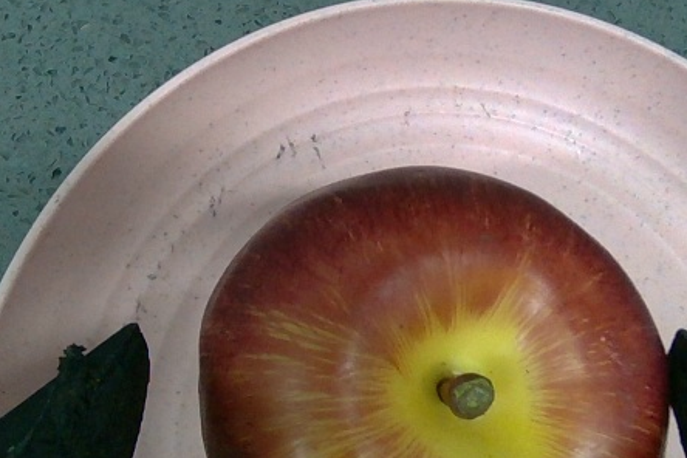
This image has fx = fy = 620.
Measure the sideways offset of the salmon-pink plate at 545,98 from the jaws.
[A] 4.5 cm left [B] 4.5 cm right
[B]
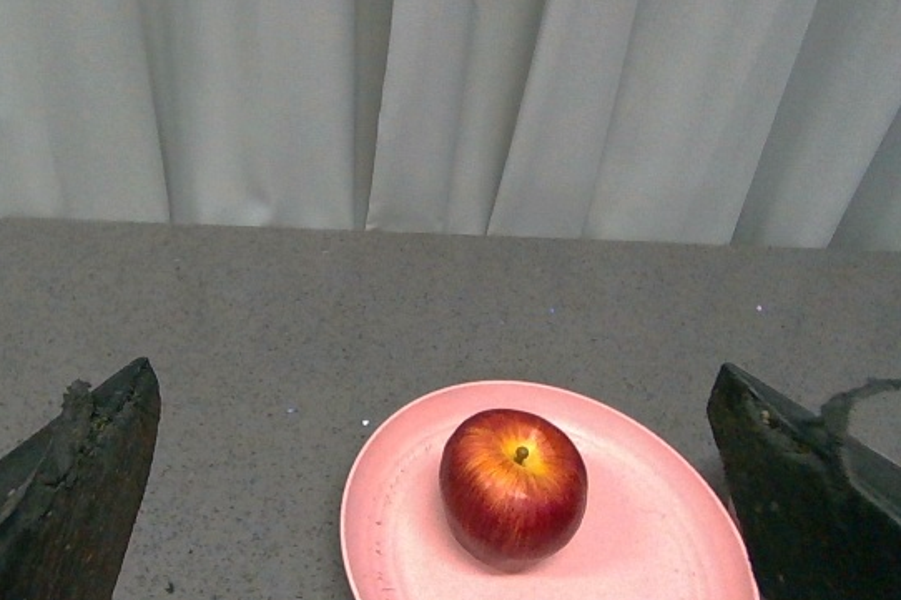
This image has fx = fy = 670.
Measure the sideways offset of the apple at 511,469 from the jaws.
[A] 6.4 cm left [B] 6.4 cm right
[B]
